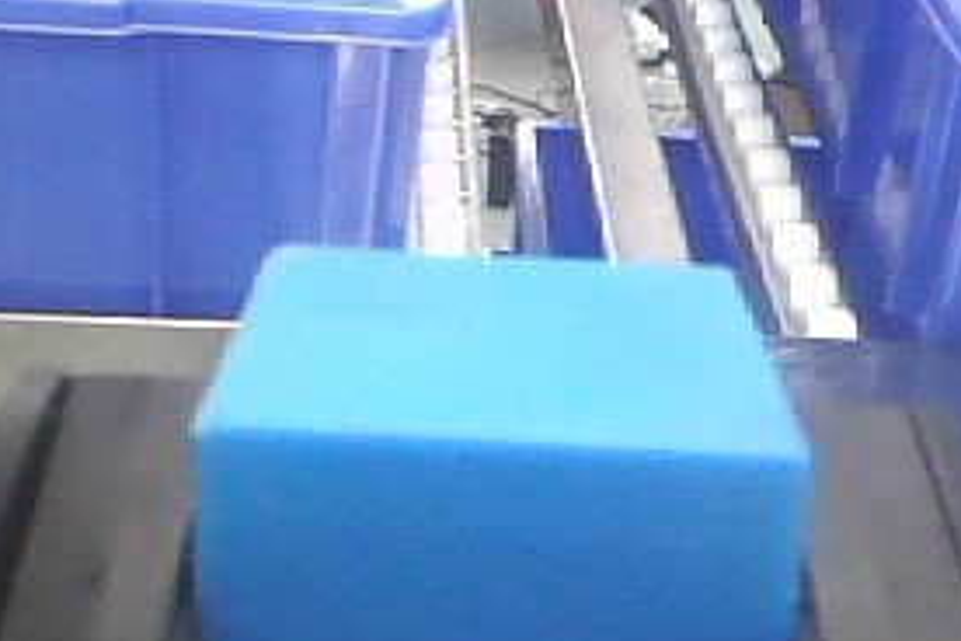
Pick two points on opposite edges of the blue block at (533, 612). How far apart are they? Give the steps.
Physical span ~ 3.2 cm
Edges: (201, 594), (792, 626)
Span in the image = sqrt((792 - 201)**2 + (626 - 594)**2) = 592 px
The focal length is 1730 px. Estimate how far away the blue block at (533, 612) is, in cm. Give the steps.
Depth = focal length * physical span / span in the image = 1730 * 3.2 / 592 = 9.4 cm
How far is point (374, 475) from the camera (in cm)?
9.1
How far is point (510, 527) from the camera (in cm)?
9.2
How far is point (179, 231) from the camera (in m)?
0.677
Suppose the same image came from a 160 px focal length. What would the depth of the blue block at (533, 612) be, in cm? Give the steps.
Depth = focal length * physical span / span in the image = 160 * 3.2 / 592 = 0.9 cm
